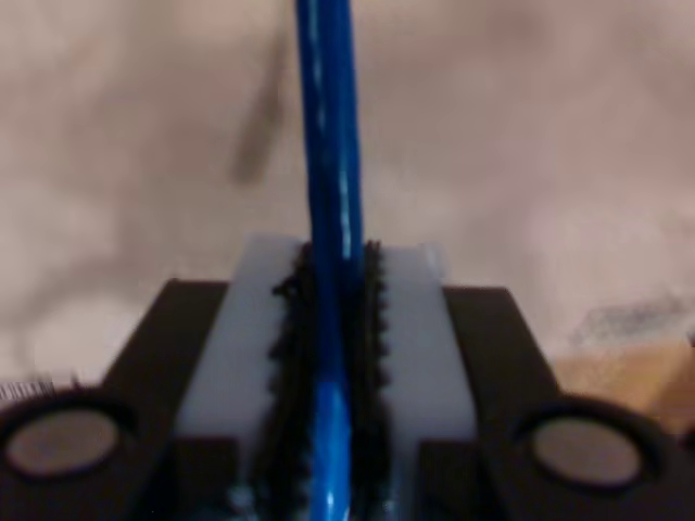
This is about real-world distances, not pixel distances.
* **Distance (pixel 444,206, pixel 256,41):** 122 millimeters.
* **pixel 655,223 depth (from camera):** 350 millimeters.
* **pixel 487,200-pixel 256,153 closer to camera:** Pixel 256,153.
